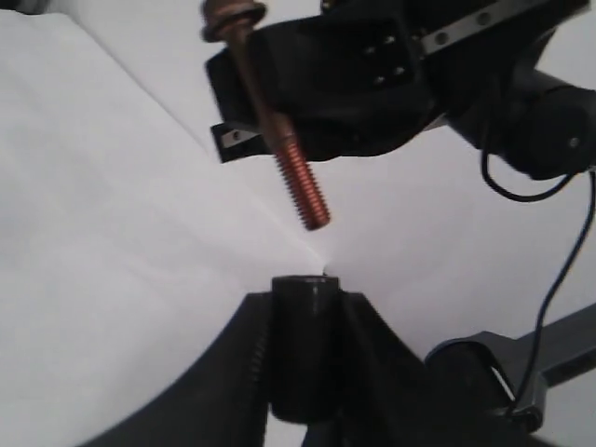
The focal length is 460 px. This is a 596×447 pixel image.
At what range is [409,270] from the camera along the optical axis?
2.577 feet

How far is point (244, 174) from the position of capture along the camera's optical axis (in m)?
0.78

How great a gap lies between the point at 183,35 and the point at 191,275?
16.86 inches

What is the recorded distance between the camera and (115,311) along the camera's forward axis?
1.209ft

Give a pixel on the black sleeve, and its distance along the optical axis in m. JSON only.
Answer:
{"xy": [303, 359], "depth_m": 0.100}

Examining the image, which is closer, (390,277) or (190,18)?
(190,18)

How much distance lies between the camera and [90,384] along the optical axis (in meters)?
0.31

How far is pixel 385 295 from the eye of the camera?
0.81 m

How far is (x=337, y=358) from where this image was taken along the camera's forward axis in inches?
4.10

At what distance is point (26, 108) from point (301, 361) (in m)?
0.48

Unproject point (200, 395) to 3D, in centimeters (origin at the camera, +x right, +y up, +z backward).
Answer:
(-1.5, -3.0, -7.2)

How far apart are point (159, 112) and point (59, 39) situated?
0.16m

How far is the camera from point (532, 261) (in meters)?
0.74

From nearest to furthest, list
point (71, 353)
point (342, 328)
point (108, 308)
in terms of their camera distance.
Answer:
point (342, 328) < point (71, 353) < point (108, 308)

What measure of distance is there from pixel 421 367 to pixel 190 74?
0.73 m

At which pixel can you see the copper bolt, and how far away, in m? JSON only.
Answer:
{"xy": [277, 140], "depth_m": 0.153}

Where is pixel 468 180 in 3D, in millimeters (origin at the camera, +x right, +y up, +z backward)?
(264, 37, -715)

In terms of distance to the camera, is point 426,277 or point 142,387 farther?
point 426,277

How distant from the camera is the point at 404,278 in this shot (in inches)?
31.20
